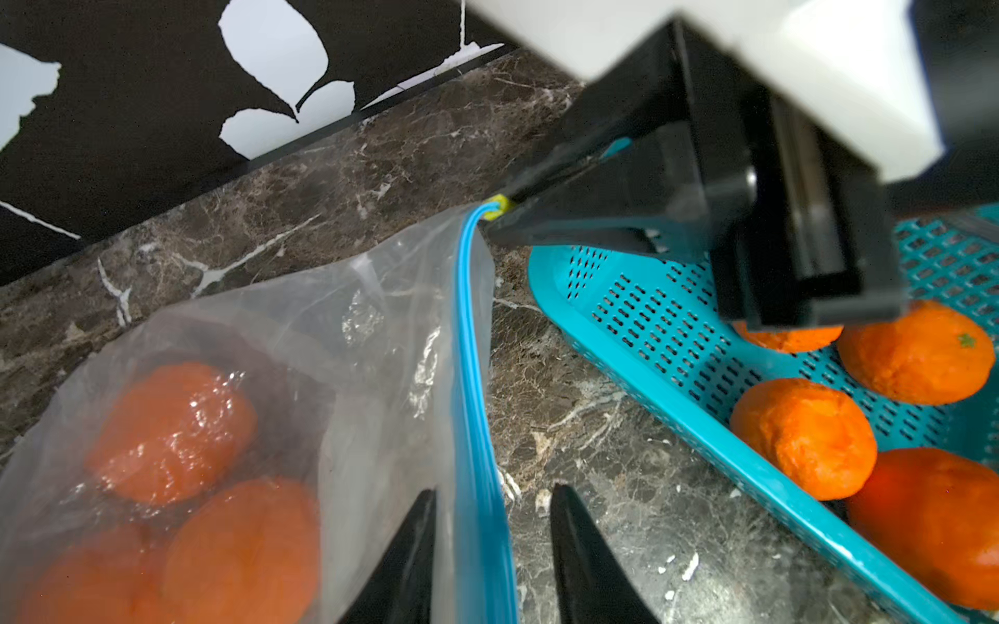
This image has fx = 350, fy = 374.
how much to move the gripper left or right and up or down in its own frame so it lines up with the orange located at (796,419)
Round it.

It's 7 in to the right and 3 in down.

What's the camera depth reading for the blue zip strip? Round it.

Somewhere near 3 in.

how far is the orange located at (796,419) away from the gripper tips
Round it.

9 in from the fingertips.

